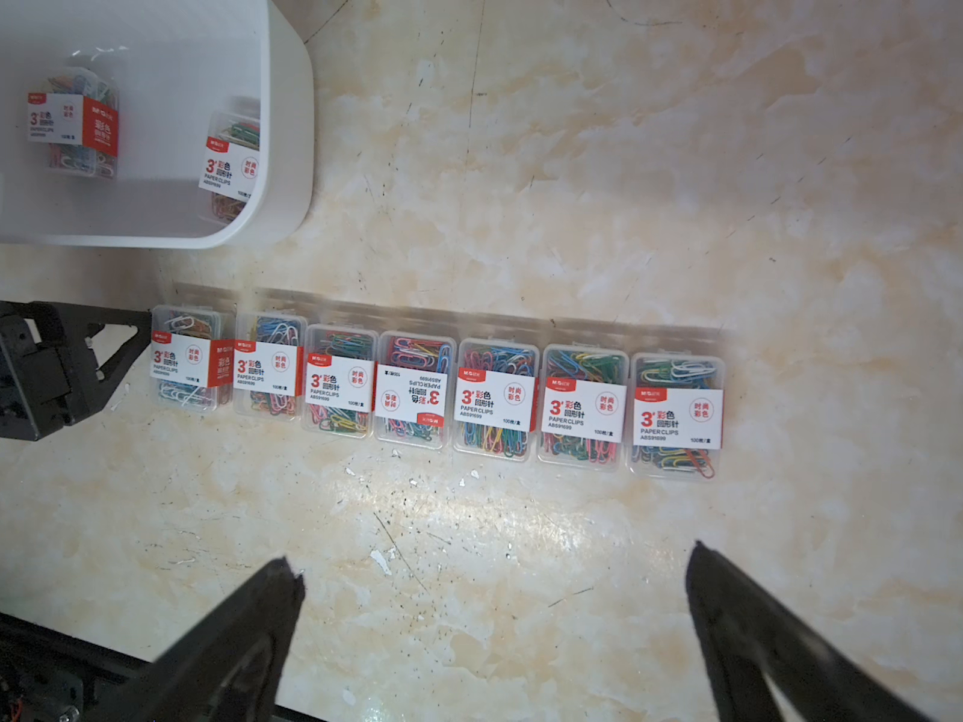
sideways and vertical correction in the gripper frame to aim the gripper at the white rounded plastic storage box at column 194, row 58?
Left: 22.2cm and up: 13.4cm.

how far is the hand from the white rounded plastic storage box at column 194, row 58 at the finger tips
38.8cm.

